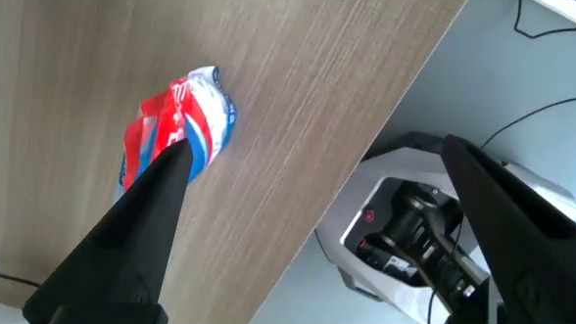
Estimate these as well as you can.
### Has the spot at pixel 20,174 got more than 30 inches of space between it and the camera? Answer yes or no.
no

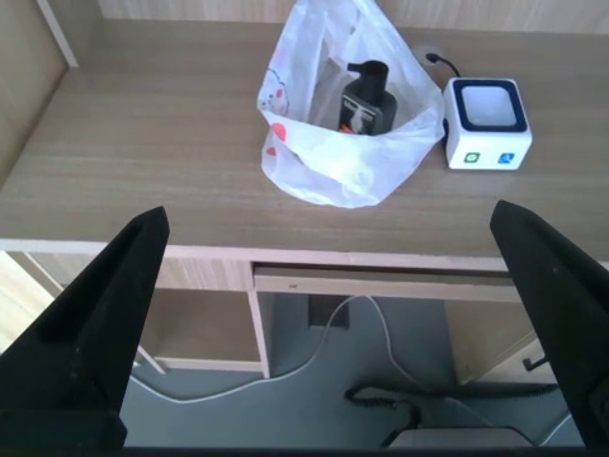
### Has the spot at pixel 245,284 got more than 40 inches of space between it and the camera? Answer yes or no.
no

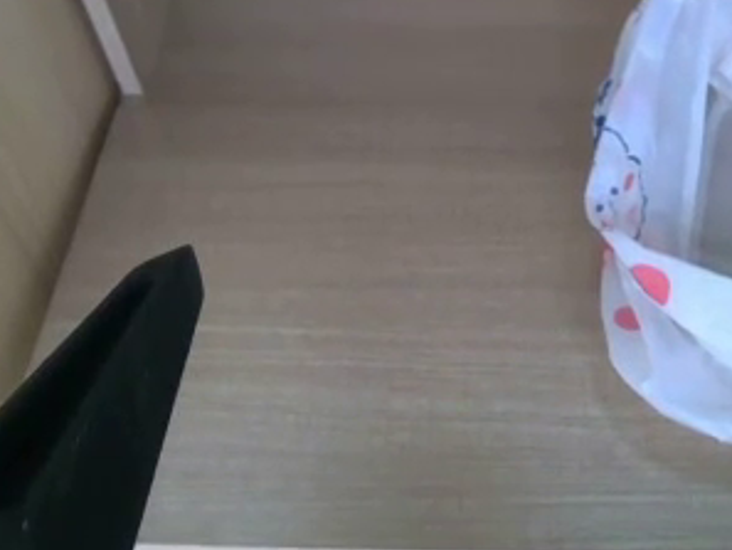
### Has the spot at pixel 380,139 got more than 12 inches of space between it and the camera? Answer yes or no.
yes

